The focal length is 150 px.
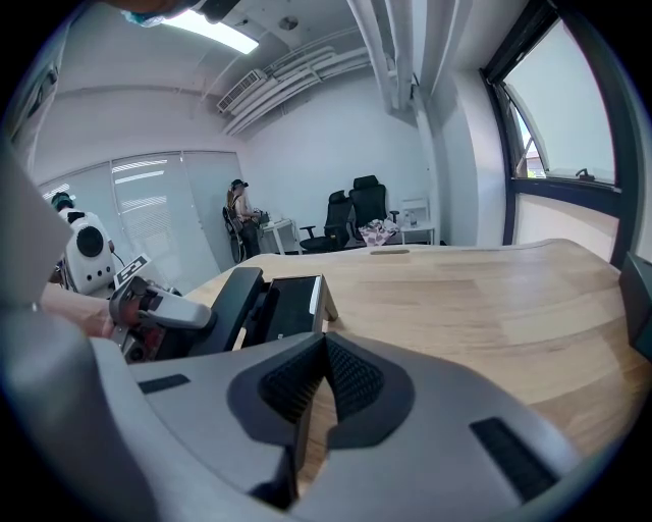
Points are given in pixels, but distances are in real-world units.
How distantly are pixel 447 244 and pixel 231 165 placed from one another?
381.5 centimetres

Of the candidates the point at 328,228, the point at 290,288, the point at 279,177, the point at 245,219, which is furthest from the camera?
the point at 279,177

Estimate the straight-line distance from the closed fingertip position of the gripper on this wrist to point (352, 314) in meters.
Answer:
0.16

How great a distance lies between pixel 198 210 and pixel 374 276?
277.0 centimetres

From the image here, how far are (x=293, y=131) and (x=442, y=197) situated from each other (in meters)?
2.46

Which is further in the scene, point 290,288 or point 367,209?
point 367,209

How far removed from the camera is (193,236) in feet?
6.26

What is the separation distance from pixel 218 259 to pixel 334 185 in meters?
2.25

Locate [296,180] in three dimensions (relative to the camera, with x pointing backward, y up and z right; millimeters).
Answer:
(-2438, 1293, -491)

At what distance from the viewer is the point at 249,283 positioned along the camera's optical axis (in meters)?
0.17

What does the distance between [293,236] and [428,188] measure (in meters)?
2.33

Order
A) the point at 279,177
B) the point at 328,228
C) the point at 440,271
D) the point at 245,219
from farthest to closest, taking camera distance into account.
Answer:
the point at 279,177 → the point at 245,219 → the point at 328,228 → the point at 440,271

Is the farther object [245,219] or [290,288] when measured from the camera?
[245,219]

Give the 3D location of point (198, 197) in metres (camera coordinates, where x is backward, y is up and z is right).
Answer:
(-1.941, 0.950, -2.021)

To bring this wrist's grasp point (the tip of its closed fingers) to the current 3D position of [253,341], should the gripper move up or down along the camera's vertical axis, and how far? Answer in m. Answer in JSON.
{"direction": "down", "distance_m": 0.034}

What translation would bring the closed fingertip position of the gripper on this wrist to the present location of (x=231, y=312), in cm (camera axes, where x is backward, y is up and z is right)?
(-3.8, -0.6, -9.3)

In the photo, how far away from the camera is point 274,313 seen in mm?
158

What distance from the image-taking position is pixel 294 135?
2141mm

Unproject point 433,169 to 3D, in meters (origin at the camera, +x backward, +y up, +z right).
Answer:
(-1.319, 0.932, 1.143)

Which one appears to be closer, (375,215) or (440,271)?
(440,271)

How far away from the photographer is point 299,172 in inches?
93.28

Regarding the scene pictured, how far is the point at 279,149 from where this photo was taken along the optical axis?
2.32m

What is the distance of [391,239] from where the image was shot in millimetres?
2239

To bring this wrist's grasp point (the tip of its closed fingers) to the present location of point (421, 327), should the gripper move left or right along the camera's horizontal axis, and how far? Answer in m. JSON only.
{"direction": "right", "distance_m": 0.140}

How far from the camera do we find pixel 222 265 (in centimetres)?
234.8

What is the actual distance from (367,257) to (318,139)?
2.44m

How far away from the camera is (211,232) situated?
217.3cm
